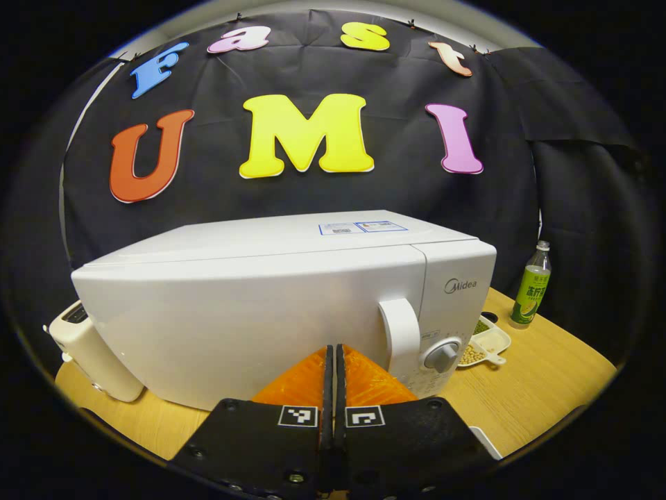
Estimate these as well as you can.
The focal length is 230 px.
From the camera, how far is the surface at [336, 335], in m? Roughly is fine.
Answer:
Roughly 0.14 m from the viewpoint.
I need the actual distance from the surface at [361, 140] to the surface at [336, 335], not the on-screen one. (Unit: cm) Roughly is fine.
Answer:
My estimate is 56 cm.
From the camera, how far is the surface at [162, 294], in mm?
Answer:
It's roughly 114 mm from the lens.
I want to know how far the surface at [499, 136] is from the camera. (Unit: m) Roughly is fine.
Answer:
That's 0.52 m.
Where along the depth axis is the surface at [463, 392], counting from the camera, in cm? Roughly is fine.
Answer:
Its depth is about 21 cm.
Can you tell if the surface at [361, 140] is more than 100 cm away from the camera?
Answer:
No
